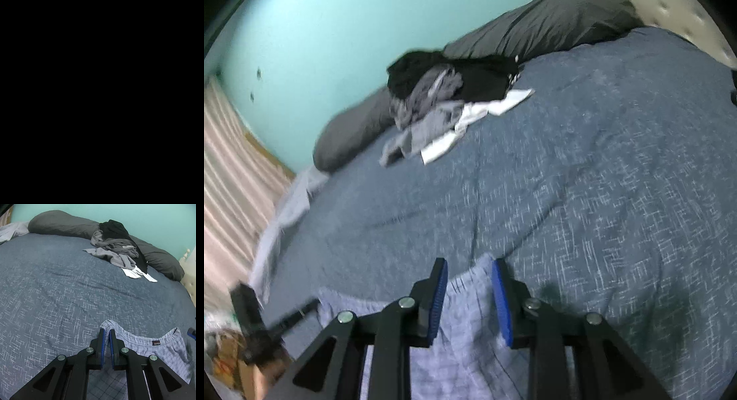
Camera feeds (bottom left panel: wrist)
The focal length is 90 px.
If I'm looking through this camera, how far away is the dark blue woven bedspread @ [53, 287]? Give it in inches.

About 8.1 in.

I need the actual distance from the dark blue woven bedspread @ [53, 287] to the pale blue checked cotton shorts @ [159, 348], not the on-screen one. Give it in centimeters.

They're about 30.8 cm apart.

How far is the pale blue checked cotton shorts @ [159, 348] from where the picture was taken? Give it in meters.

The depth is 0.177 m.

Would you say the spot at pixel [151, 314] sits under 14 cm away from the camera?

nope

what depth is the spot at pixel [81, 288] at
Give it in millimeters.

That's 238 mm.

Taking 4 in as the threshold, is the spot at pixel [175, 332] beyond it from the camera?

yep

